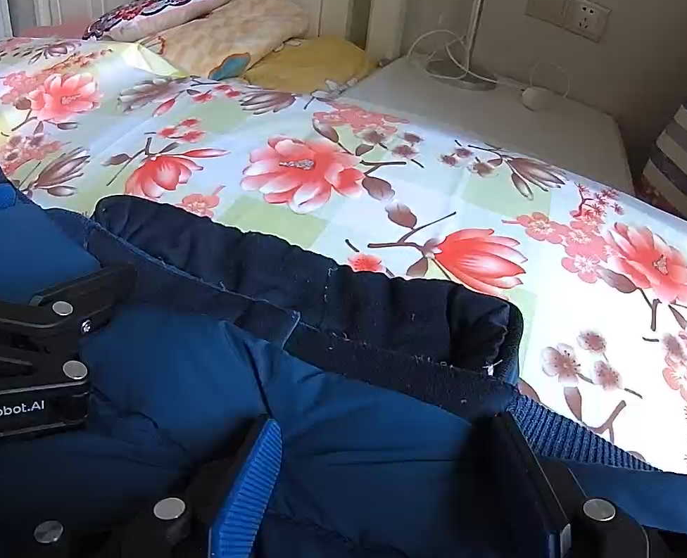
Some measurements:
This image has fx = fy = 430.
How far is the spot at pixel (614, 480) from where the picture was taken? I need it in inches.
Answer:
~3.6 in.
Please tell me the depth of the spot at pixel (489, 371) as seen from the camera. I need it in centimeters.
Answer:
~13.2 cm.
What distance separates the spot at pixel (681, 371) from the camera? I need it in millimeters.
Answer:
~169 mm.
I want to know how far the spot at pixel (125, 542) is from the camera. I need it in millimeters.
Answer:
~59 mm.
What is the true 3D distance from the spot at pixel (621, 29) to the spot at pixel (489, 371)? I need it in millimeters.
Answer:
~938 mm.
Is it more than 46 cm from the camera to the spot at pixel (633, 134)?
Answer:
Yes.
